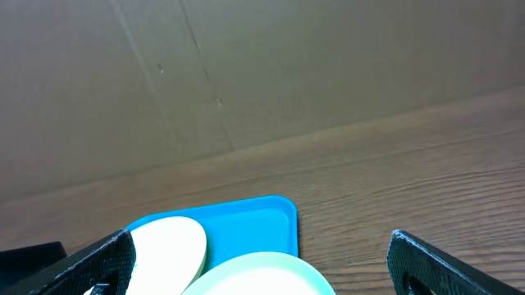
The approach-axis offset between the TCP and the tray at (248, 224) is 9.3 in.
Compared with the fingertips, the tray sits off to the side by 0.7 in left.
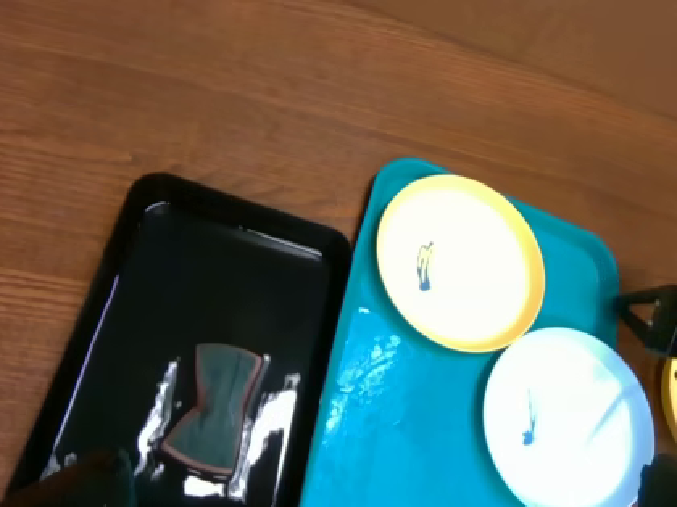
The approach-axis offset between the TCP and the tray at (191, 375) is 10.8 in.
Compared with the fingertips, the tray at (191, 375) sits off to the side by 6.2 in left.
